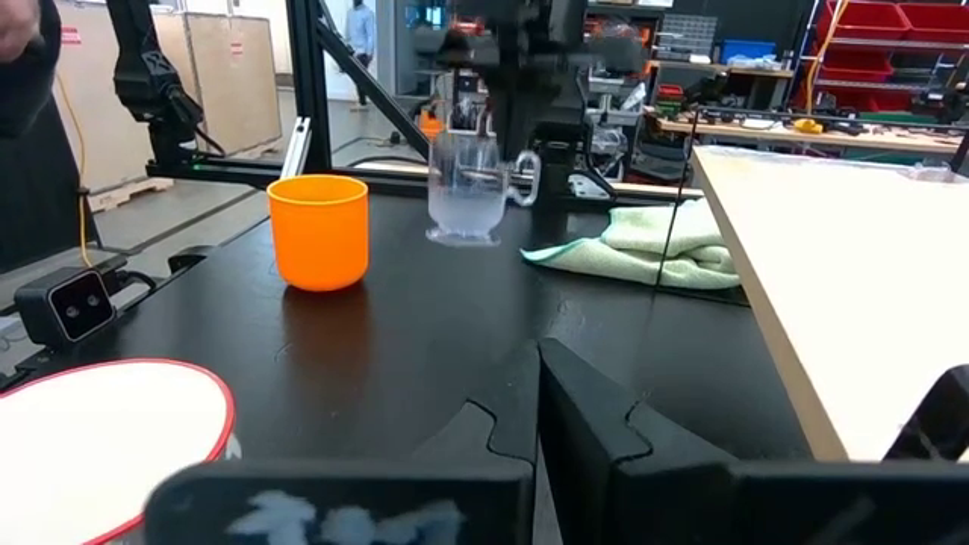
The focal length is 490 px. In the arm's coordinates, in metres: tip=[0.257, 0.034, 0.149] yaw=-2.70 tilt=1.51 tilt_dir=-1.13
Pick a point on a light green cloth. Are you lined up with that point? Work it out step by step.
Light green cloth: pixel (621, 256)
Spot straight below the gripper: below the image
Gap right in the image: about 0.133 m
Gap up in the image: about 0.392 m
Image right, in the arm's axes = (cos(yaw), sin(yaw)) = (cos(-2.70), sin(-2.70)) = (-0.904, -0.427)
Image up, in the arm's axes = (-sin(yaw), cos(yaw)) = (0.427, -0.904)
Move = gap right * image right + gap up * image up = 0.133 * (-0.904, -0.427) + 0.392 * (0.427, -0.904) = (0.047, -0.411) m
Target = tip + move = (0.257, 0.034) + (0.047, -0.411) = (0.304, -0.377) m
Length of the move = sqrt(0.047^2 + (-0.411)^2) = 0.414 m
Lined up (within 0.02 m)? 0.414 >= 0.02, so no
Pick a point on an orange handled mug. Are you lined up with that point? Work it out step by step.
Orange handled mug: pixel (327, 259)
Spot straight below the gripper: below the image
Gap right in the image: about -0.151 m
Gap up in the image: about 0.308 m
Image right, in the arm's axes = (cos(yaw), sin(yaw)) = (cos(-2.70), sin(-2.70)) = (-0.904, -0.427)
Image up, in the arm's axes = (-sin(yaw), cos(yaw)) = (0.427, -0.904)
Move = gap right * image right + gap up * image up = -0.151 * (-0.904, -0.427) + 0.308 * (0.427, -0.904) = (0.268, -0.214) m
Target = tip + move = (0.257, 0.034) + (0.268, -0.214) = (0.525, -0.180) m
Length of the move = sqrt(0.268^2 + (-0.214)^2) = 0.343 m
Lined up (within 0.02 m)? 0.343 >= 0.02, so no
